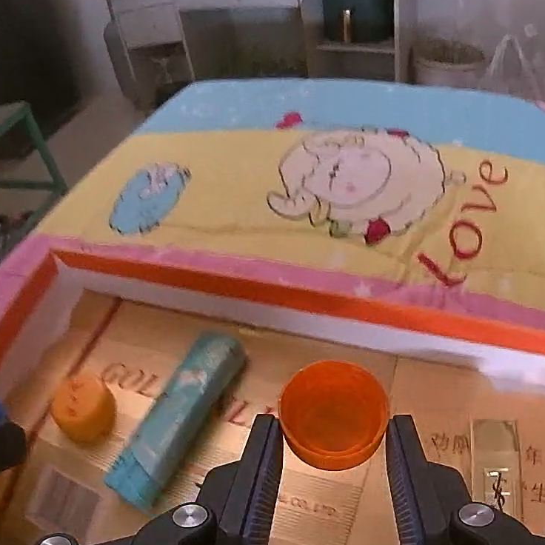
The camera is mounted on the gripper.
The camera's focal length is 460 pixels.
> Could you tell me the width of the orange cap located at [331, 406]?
about 29mm
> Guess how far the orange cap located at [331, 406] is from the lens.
about 122mm
